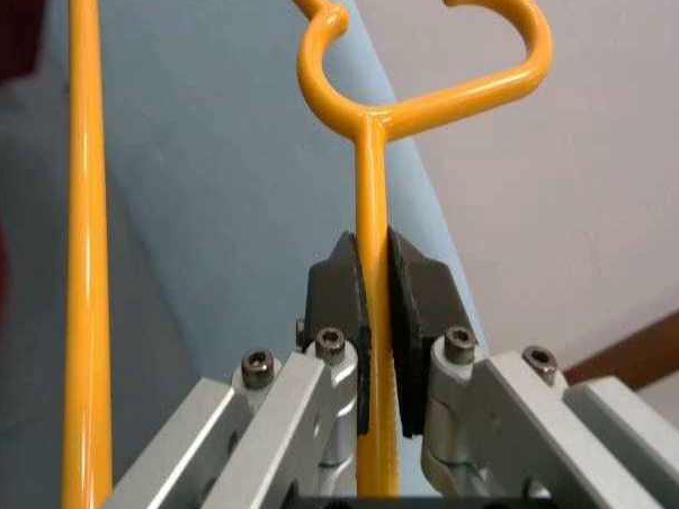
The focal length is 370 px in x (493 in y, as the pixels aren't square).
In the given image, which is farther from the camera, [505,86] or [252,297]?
[252,297]

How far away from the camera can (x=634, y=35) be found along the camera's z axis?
48.5 centimetres

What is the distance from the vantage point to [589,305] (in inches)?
21.15

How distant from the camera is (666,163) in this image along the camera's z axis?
19.40 inches

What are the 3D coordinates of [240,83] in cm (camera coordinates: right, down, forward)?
(-13.1, -16.8, 48.1)

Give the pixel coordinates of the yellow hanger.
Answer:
(369, 159)

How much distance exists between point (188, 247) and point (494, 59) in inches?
19.10

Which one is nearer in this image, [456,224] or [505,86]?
[505,86]

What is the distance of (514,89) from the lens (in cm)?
15.7

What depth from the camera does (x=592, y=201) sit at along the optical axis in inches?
20.49

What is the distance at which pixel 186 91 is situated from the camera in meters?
0.494

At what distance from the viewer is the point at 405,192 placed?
1.555 ft

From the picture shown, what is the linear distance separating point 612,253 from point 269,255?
19.05 inches

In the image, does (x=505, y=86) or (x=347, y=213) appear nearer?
(x=505, y=86)

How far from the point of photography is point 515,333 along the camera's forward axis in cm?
56.7

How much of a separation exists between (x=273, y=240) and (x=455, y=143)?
300 millimetres

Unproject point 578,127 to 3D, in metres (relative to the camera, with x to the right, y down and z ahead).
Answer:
(0.335, -0.133, 0.515)

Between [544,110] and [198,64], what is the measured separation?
48.4cm
